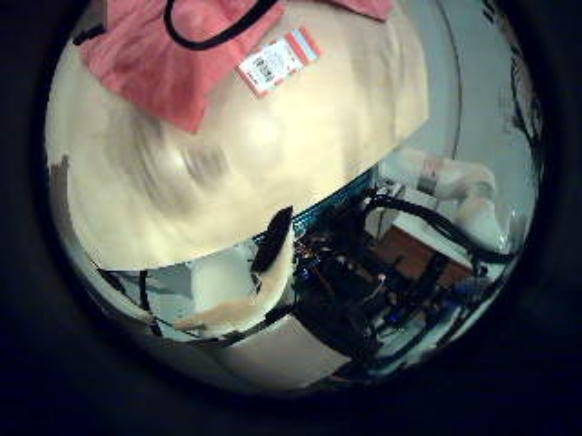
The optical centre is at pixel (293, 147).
real distance point [246, 229] to point [220, 148] = 0.107 meters
deeper of point [220, 148] and point [401, 79] = Point [401, 79]
distance from camera to point [353, 77] = 0.173 meters
